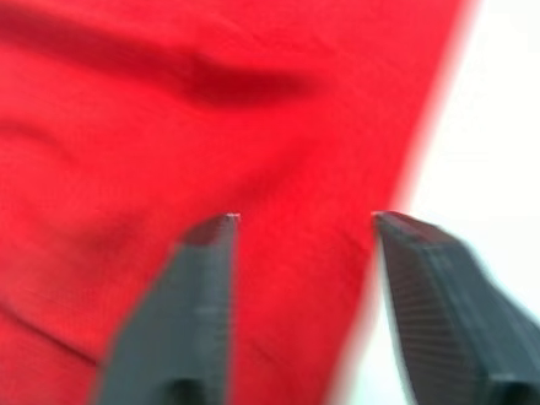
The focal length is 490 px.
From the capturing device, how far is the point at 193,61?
7.20 inches

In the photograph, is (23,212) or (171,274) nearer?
(171,274)

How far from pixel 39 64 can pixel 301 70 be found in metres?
0.113

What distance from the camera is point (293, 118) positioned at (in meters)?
0.169

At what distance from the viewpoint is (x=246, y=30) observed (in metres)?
0.193

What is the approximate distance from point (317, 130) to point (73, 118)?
9.4 centimetres

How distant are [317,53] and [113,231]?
0.100 m

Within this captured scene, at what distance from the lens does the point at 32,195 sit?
164 millimetres

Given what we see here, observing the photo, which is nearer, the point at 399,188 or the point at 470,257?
the point at 470,257

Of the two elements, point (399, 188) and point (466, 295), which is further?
point (399, 188)

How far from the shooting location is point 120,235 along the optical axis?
0.145 m

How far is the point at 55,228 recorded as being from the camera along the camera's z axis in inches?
6.08

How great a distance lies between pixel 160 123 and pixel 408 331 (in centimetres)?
12.7

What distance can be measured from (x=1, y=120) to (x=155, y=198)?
0.082 m

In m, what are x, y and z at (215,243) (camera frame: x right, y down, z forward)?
(-0.009, 0.007, 0.078)

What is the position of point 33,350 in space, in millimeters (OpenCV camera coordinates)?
(-69, 43, 140)

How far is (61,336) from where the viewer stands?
0.137 meters

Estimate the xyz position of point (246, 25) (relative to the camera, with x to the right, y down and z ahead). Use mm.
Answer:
(-10, -72, 195)

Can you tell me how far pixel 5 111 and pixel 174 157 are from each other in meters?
0.079

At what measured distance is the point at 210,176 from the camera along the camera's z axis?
159 millimetres

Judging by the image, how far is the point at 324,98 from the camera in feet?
0.564
